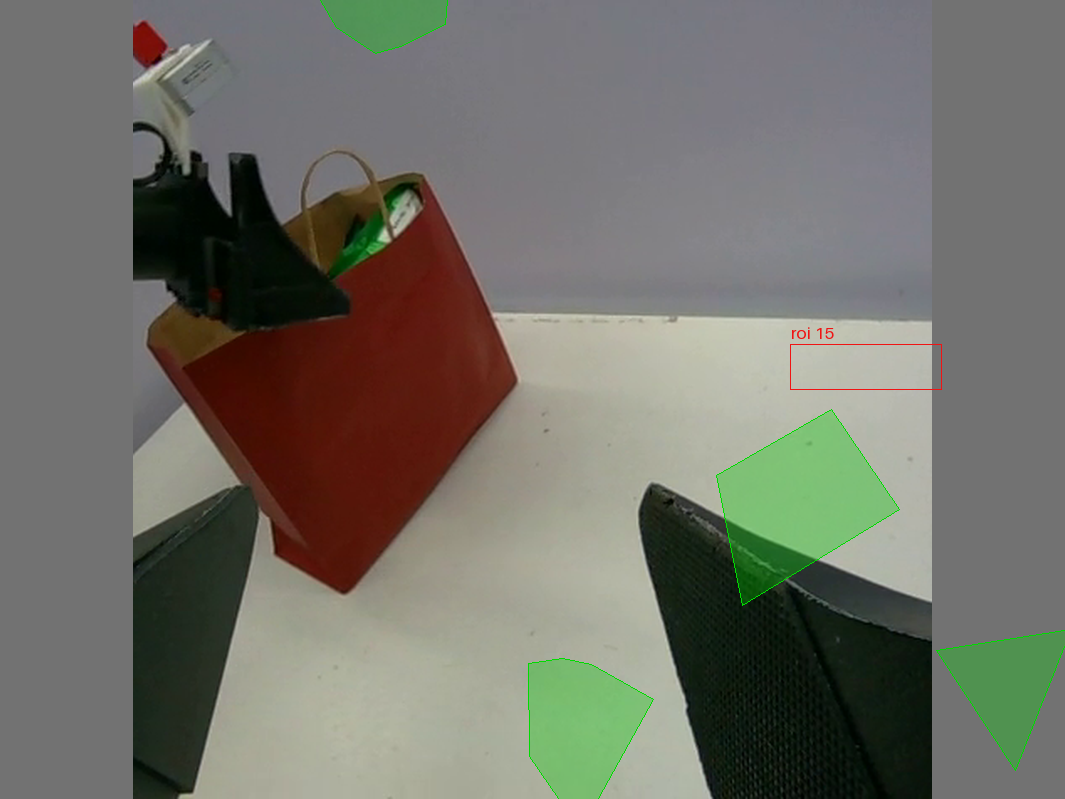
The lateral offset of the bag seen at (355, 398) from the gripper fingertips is eight centimetres to the left.
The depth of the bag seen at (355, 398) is fifty-six centimetres.
